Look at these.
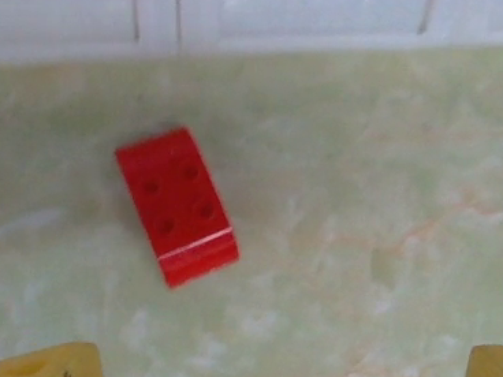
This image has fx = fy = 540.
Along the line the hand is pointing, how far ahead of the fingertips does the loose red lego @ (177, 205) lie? Roughly 4.3 inches.
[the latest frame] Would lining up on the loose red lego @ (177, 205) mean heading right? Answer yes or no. No.
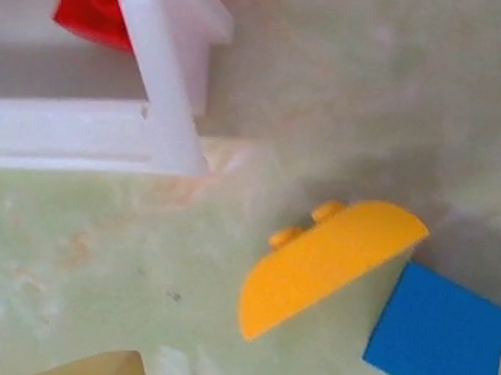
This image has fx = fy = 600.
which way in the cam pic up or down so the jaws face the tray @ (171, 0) Up.
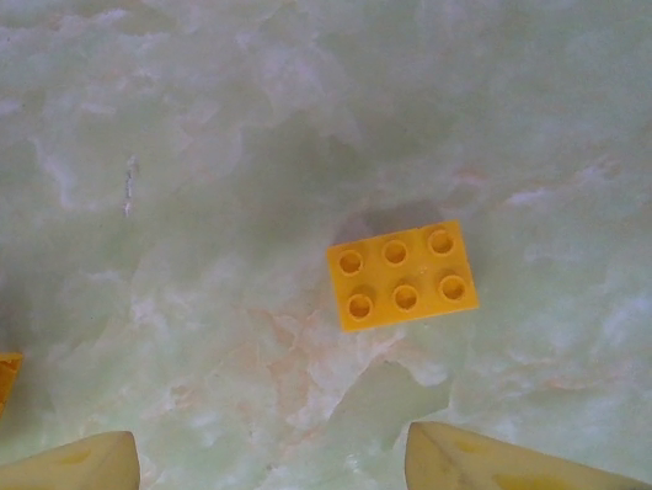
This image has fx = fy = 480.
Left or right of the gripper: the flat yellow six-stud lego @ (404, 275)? Right.
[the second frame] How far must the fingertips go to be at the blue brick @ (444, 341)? Roughly 3.5 inches.
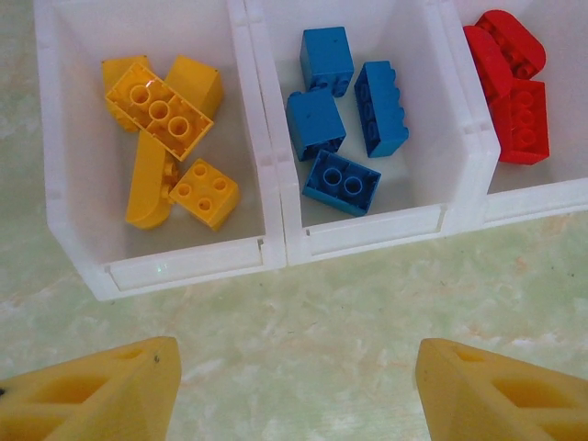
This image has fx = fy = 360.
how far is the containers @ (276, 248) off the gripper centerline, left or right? 0.6 inches left.
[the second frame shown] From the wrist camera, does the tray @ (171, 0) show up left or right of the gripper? Left.
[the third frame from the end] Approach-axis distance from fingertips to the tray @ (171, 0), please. Roughly 3.8 inches.
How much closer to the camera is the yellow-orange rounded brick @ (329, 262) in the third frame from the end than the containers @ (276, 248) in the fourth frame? 1.8 inches.
